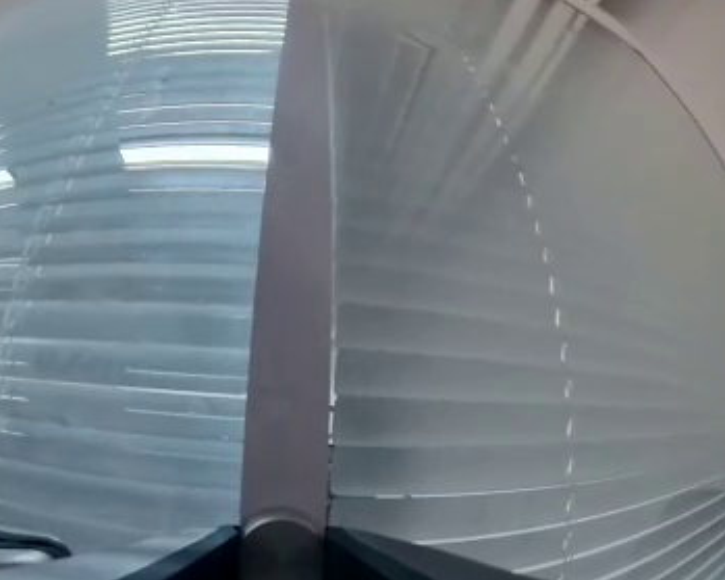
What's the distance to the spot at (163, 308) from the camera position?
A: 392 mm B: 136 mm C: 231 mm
B
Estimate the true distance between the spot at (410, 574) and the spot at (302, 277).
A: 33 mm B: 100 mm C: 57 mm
B
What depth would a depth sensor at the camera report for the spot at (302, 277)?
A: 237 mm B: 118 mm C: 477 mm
B
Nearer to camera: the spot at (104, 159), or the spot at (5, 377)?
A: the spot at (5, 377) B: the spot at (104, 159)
A
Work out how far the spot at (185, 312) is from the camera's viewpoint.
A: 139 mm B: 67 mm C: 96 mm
A
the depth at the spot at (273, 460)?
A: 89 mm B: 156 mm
A
